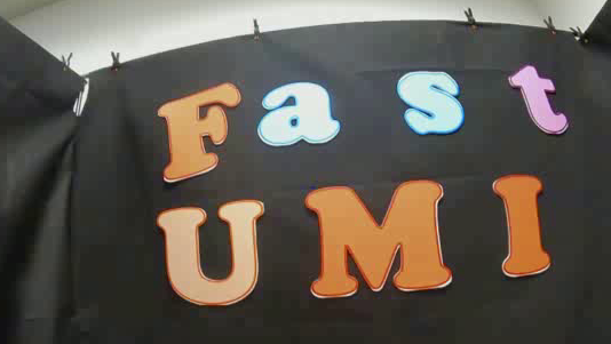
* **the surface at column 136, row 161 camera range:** 1.055 metres
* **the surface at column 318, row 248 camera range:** 0.886 metres
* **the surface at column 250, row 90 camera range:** 1.141 metres
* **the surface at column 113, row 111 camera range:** 1.136 metres
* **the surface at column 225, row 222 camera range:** 0.940 metres
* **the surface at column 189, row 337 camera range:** 0.821 metres
